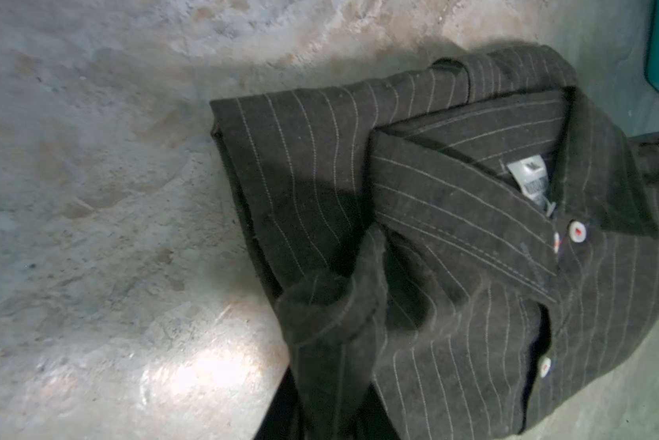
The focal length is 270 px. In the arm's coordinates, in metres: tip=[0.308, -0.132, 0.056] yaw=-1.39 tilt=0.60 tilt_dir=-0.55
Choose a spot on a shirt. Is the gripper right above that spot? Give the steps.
Shirt: at (464, 253)
Where the gripper would land: (283, 310)
Offset right in the image ≈ 0.066 m
Offset up in the image ≈ 0.032 m
Image right, in the arm's axes = (cos(yaw), sin(yaw)) = (cos(-1.39), sin(-1.39)) = (0.180, -0.984)
Image up, in the arm's axes = (-sin(yaw), cos(yaw)) = (0.984, 0.180)
Move = offset right * image right + offset up * image up = 0.066 * (0.180, -0.984) + 0.032 * (0.984, 0.180) = (0.043, -0.059) m
Goal = tip + move = (0.308, -0.132) + (0.043, -0.059) = (0.351, -0.191) m
Length of the move = sqrt(0.043^2 + (-0.059)^2) = 0.073 m
Lined up (within 0.02 m)? 0.073 >= 0.02, so no
